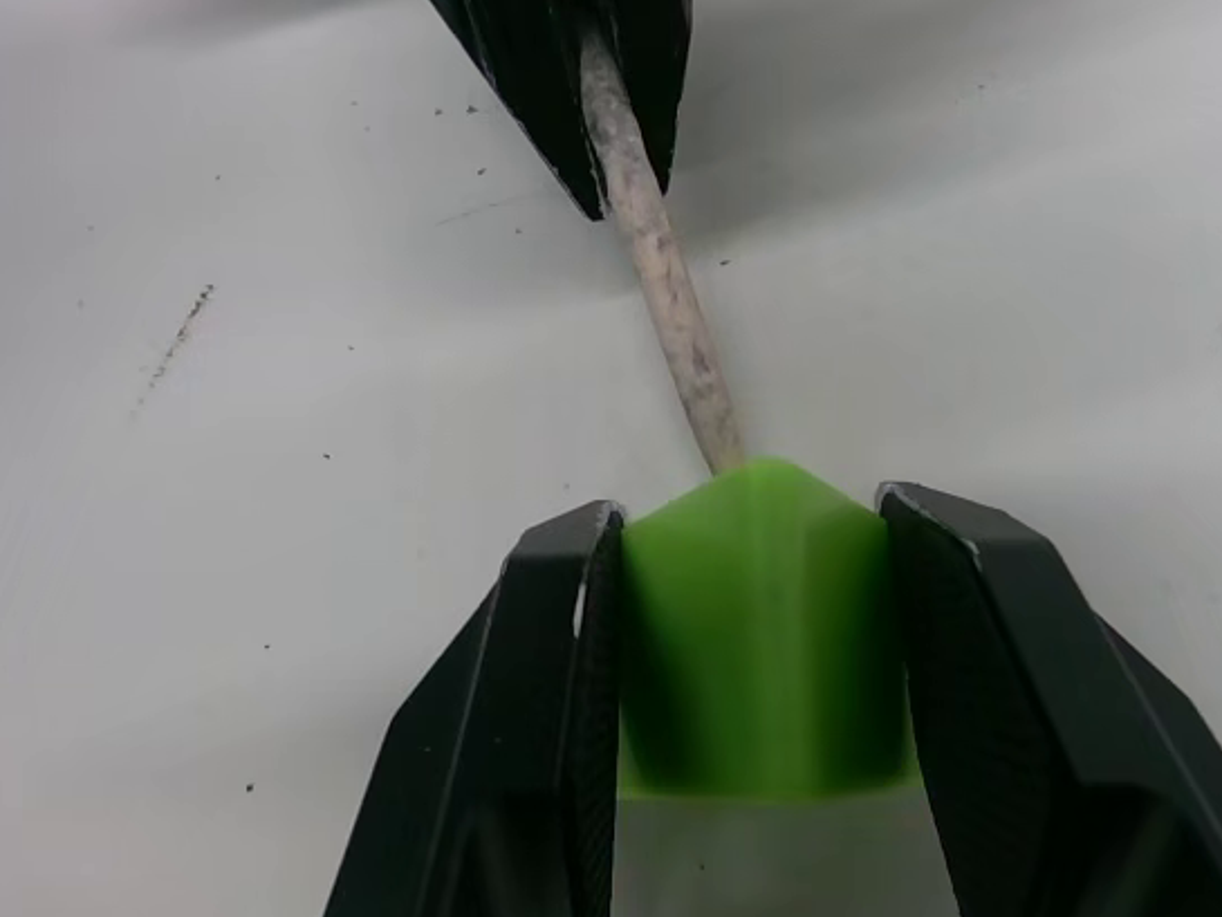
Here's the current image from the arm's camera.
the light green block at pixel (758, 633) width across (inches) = 1.1
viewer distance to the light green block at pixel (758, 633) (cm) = 7.9
